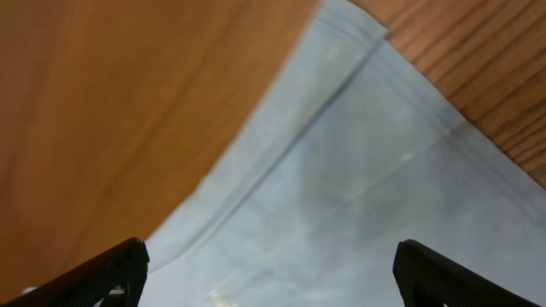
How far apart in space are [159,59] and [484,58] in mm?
234

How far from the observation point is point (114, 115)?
28.2cm

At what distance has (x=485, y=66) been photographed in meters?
0.146

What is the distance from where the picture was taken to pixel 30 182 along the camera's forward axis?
38.8cm

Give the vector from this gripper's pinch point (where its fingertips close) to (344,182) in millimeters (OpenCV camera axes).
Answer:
(51, -14, 97)

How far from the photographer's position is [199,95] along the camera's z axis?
9.11 inches

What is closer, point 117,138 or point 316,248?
point 316,248

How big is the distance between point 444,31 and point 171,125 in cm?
21.5

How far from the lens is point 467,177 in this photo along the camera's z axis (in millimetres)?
159

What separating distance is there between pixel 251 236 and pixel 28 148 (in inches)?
13.66

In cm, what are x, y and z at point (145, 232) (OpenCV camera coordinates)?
(-13.5, 8.7, 29.8)

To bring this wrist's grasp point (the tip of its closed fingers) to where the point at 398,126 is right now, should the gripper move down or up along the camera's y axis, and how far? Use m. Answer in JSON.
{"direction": "up", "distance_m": 0.051}

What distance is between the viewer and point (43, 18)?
29.7 centimetres

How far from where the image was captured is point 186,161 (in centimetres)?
25.2

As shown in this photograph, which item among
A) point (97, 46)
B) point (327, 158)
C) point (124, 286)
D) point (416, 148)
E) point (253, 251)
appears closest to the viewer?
point (124, 286)

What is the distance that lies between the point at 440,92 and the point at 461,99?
11mm

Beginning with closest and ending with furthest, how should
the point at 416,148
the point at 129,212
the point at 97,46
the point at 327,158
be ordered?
1. the point at 416,148
2. the point at 327,158
3. the point at 97,46
4. the point at 129,212

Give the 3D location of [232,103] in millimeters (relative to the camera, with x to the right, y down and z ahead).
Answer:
(-30, -39, 219)

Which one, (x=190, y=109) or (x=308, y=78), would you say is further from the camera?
(x=190, y=109)

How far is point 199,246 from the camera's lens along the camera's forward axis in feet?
0.870

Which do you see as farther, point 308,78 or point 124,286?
point 308,78

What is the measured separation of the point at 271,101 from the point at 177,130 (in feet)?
0.324

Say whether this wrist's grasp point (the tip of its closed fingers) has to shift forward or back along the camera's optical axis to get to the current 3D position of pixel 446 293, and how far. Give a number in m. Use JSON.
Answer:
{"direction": "back", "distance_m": 0.026}

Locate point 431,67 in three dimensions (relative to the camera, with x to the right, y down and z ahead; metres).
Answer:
(0.092, -0.048, 0.157)

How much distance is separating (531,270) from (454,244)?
0.038 m

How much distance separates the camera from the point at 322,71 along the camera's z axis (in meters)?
0.180

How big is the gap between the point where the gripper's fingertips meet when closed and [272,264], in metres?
0.149
